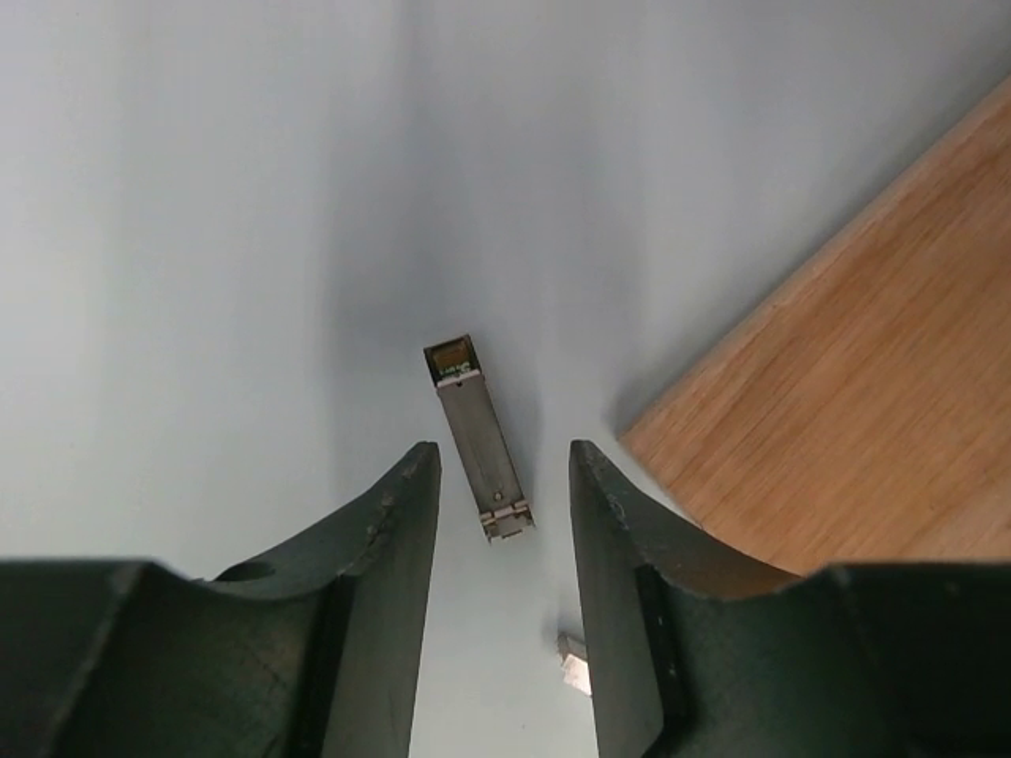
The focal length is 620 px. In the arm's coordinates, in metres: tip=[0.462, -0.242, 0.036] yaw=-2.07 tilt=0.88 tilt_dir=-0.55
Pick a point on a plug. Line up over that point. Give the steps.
Plug: at (479, 441)
Going straight down, the gripper lands at: (500, 448)
Error right in the picture ≈ -0.005 m
Error up in the picture ≈ 0.002 m
Picture right, in the arm's axes = (cos(yaw), sin(yaw)) = (cos(-2.07), sin(-2.07)) = (-0.479, -0.878)
Picture up, in the arm's axes = (-sin(yaw), cos(yaw)) = (0.878, -0.479)
Move = error right × picture right + error up × picture up = -0.005 × (-0.479, -0.878) + 0.002 × (0.878, -0.479) = (0.004, 0.003) m
Target = tip + move = (0.462, -0.242) + (0.004, 0.003) = (0.466, -0.239) m
Length of the move = √(0.004² + 0.003²) = 0.005 m
Lined up to begin with (within 0.02 m)? 0.005 < 0.02, so yes
